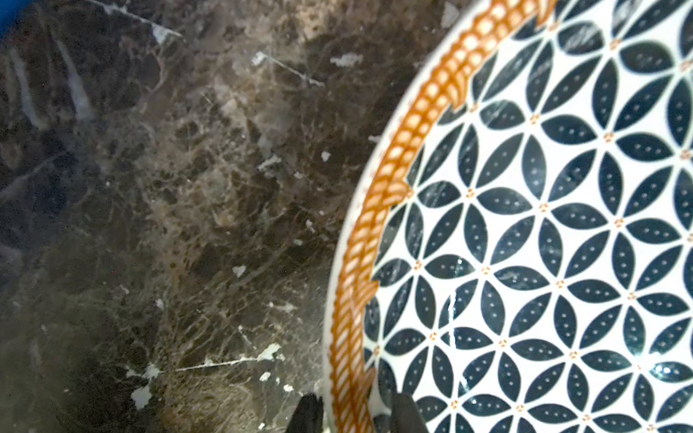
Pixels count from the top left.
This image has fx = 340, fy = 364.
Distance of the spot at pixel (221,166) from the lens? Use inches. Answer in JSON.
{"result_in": 4.8}
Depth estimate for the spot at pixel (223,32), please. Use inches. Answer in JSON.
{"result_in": 4.5}
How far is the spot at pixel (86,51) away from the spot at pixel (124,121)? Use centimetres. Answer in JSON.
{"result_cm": 2.2}
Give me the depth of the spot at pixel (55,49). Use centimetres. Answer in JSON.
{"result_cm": 11.5}
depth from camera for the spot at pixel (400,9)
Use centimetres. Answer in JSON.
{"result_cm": 11.2}
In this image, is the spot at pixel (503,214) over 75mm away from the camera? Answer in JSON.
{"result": true}
